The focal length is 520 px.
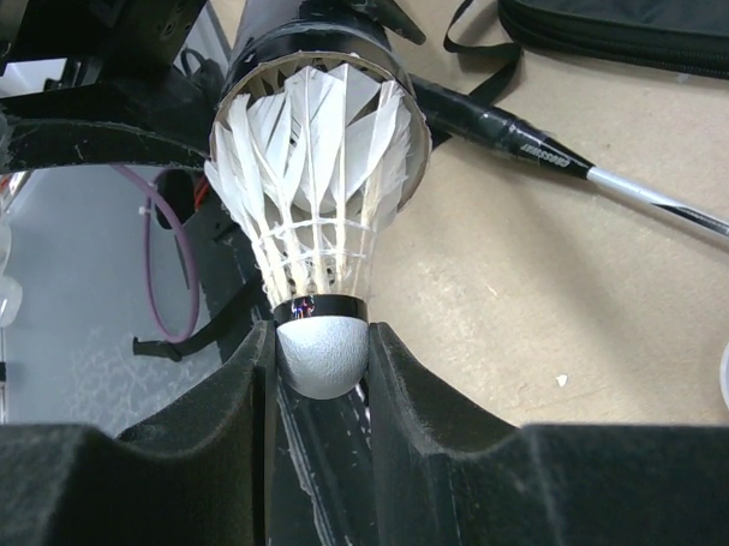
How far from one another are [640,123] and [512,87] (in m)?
0.08

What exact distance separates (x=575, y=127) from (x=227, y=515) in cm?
29.2

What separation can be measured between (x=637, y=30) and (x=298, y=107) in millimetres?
219

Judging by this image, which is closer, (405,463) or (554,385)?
(405,463)

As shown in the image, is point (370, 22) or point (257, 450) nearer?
point (257, 450)

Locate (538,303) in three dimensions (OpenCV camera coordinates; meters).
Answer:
(0.093, 0.016, 0.288)

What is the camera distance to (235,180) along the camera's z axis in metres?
0.15

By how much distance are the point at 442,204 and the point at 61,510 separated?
1.048ft

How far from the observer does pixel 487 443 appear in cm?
7.2

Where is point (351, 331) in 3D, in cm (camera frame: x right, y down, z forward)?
(-0.4, 1.5, 13.4)

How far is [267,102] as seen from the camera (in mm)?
140

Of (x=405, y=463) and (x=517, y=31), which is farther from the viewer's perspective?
(x=517, y=31)

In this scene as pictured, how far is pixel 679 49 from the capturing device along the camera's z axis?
26.2cm

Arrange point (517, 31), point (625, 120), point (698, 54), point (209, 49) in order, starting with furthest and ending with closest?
point (209, 49)
point (517, 31)
point (625, 120)
point (698, 54)

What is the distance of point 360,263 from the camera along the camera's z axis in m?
0.14

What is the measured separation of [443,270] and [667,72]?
15.5cm

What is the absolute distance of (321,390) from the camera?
0.13m

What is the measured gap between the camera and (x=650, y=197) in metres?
0.26

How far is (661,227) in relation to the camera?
0.859 ft

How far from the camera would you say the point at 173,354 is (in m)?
0.45

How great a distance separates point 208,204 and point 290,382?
14.48 inches

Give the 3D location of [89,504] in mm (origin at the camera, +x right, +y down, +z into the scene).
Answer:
(-19, 16, 34)

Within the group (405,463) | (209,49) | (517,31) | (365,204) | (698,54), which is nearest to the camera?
(405,463)
